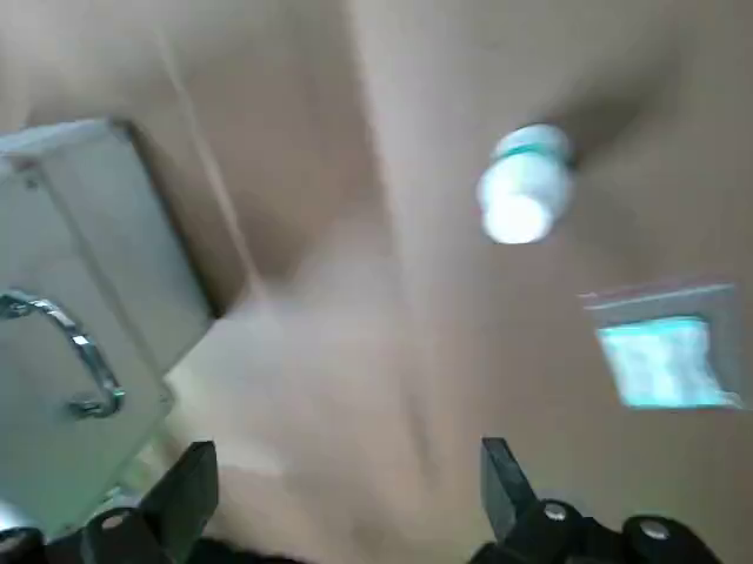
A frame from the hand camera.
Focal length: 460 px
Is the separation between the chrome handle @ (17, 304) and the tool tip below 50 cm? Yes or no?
Yes
